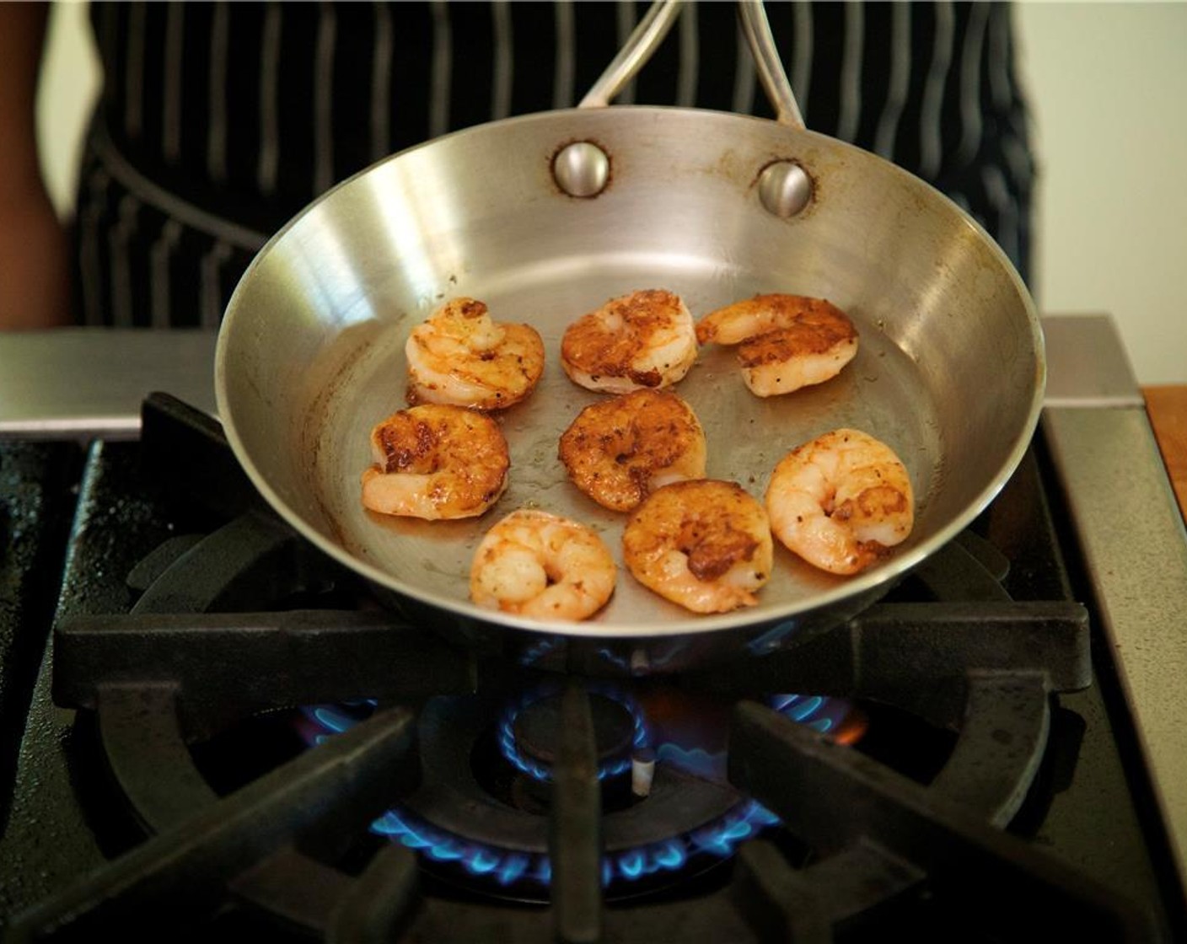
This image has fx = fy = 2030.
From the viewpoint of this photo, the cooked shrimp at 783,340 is 0.71m away.
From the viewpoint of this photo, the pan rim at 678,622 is 0.57m away.
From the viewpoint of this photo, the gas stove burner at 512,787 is 0.60m away.
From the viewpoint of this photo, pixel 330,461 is 0.70m away.
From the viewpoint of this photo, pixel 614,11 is 0.87m away.
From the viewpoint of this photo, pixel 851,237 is 0.75m away.
